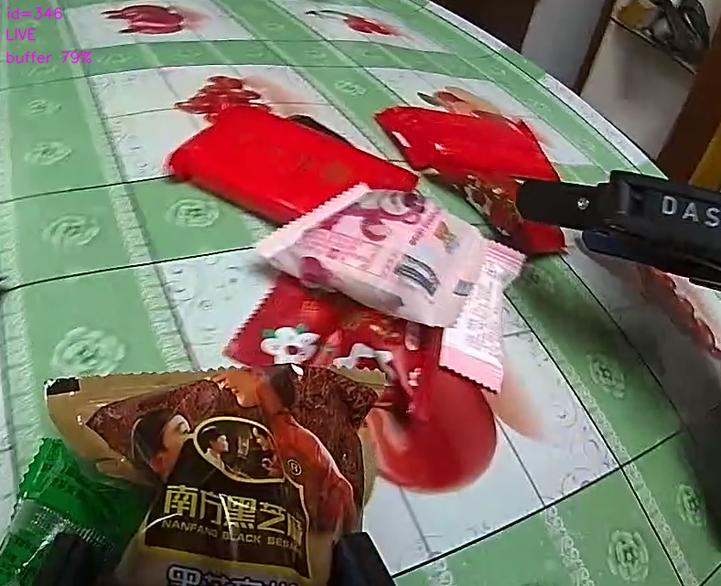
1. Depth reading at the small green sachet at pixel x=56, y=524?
Around 97 mm.
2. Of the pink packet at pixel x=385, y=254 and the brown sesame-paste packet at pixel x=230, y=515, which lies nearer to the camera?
The brown sesame-paste packet.
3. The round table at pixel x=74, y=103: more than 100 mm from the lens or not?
Yes.
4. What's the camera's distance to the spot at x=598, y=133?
Around 468 mm.
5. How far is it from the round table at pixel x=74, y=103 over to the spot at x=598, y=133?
Around 420 mm.
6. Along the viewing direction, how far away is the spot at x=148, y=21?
Around 417 mm.
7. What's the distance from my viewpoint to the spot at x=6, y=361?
Around 153 mm.
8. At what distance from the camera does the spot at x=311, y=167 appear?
Around 238 mm.
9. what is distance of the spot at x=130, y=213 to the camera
Around 221 mm.
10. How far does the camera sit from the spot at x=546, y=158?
Around 360 mm.
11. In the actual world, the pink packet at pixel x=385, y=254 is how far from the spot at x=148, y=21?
Around 359 mm.
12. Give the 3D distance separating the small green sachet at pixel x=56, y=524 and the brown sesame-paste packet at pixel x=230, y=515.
Around 42 mm.
